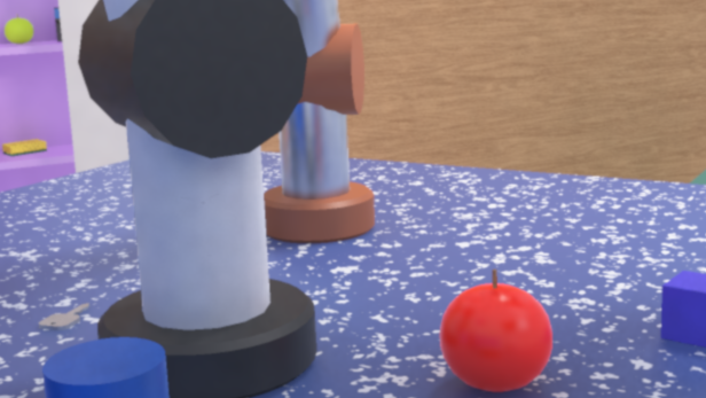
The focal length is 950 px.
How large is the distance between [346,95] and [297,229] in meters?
0.122

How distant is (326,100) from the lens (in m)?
0.805

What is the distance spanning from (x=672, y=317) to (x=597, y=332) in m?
0.046

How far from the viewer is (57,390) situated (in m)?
0.340

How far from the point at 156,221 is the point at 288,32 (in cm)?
12.7

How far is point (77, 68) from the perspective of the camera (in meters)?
2.000

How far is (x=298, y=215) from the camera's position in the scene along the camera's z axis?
31.96 inches

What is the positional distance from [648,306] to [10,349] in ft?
1.368

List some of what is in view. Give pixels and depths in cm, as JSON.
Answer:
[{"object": "block", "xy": [690, 309], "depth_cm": 56.8}, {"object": "key", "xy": [63, 319], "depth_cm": 65.0}]

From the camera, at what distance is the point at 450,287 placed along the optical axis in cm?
69.3

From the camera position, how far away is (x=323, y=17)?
2.566ft

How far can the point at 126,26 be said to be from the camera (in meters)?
0.478

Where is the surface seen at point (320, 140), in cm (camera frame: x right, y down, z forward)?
(-2.8, -5.0, 81.8)

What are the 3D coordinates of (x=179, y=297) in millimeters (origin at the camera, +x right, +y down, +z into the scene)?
(-97, 55, 528)

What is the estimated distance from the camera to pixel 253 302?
1.790ft
